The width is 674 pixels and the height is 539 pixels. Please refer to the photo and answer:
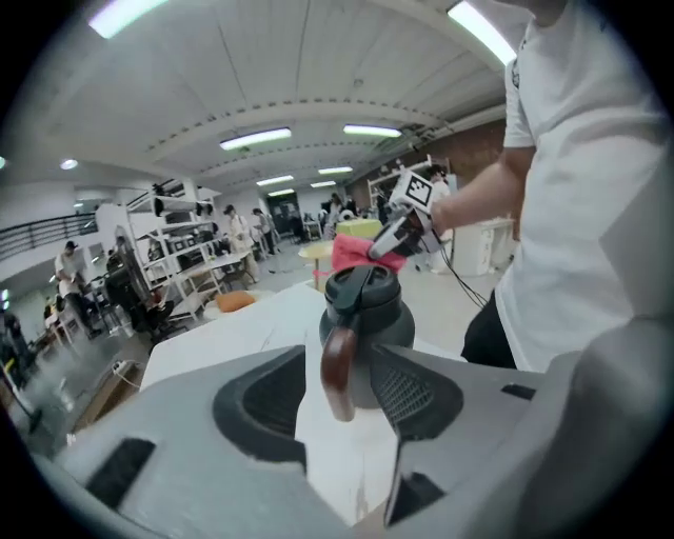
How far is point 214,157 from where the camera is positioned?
262.7 centimetres

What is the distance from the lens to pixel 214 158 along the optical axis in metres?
2.672

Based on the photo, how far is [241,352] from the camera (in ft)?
1.228

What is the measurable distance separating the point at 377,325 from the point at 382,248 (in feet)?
0.542

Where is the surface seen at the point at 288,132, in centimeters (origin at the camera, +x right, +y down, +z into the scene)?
(-81.1, -225.5, 209.9)

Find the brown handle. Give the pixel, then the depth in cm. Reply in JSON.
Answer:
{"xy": [337, 372], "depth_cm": 11.7}

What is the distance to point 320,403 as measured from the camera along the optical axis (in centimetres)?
23.5

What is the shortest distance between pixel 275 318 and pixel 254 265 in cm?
297.5

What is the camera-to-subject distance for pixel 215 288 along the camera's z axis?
1948 mm

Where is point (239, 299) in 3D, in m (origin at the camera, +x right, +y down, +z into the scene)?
(-1.102, 0.361, 1.619)

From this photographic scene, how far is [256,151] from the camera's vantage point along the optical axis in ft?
10.170

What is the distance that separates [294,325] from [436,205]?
492 millimetres

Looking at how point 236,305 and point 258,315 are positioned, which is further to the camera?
point 236,305

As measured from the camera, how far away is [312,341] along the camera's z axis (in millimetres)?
394

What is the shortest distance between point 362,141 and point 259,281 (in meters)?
4.545

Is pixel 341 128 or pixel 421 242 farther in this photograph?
pixel 341 128

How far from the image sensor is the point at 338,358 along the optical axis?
12.1 cm

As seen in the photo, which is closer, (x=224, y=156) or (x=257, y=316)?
(x=257, y=316)
